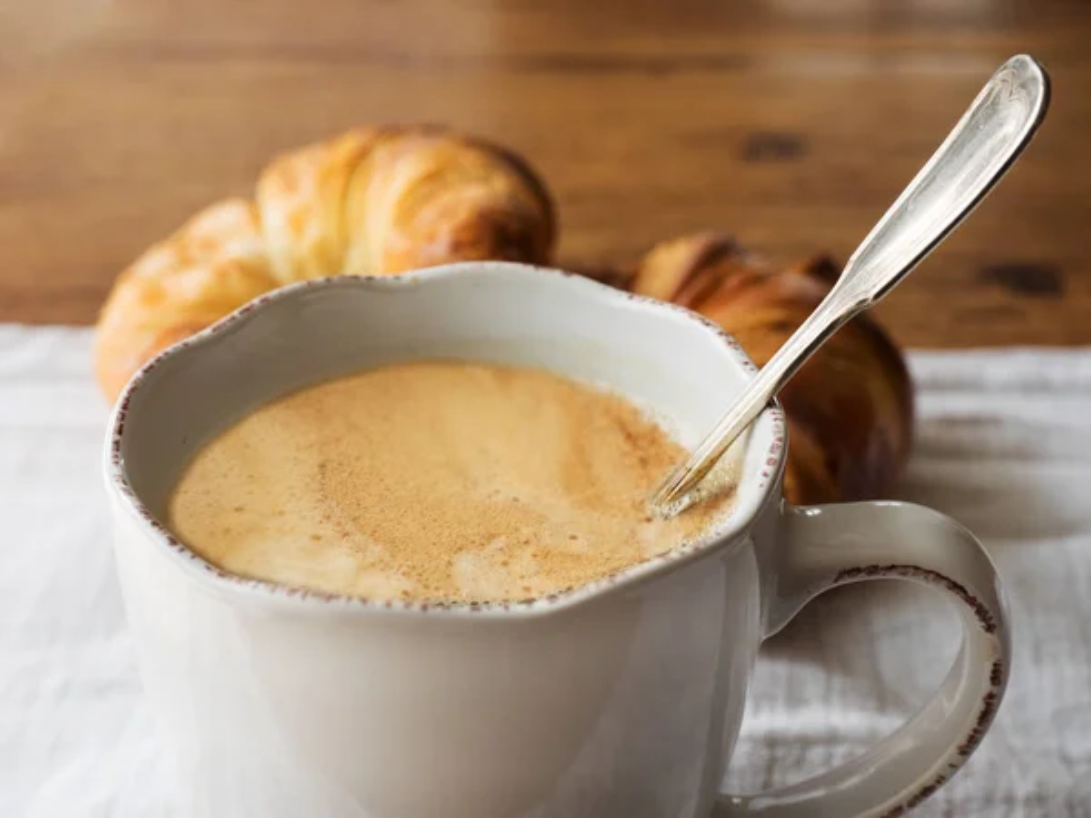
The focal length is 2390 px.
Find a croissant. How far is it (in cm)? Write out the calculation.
Pixel: (328, 233)
Edge pixels: (102, 309), (528, 168)
Size in pixels = sqrt((528 - 102)^2 + (309 - 168)^2) = 449 px
True size ≈ 10.6 cm
Distance from the camera = focal length * true size / size in pixels = 2390 * 10.6 / 449 = 56.4 cm
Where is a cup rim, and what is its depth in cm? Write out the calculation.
Pixel: (431, 606)
Edge pixels: (104, 469), (780, 464)
Size in pixels = sqrt((780 - 104)^2 + (469 - 464)^2) = 676 px
True size ≈ 9.8 cm
Distance from the camera = focal length * true size / size in pixels = 2390 * 9.8 / 676 = 34.6 cm
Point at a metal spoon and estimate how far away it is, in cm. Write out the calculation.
Pixel: (891, 248)
Edge pixels: (659, 509), (1044, 73)
Size in pixels = sqrt((1044 - 659)^2 + (509 - 73)^2) = 582 px
True size ≈ 9.0 cm
Distance from the camera = focal length * true size / size in pixels = 2390 * 9.0 / 582 = 37.0 cm
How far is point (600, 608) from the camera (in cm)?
34.2
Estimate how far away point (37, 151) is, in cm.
70.6
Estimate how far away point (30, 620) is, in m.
0.480
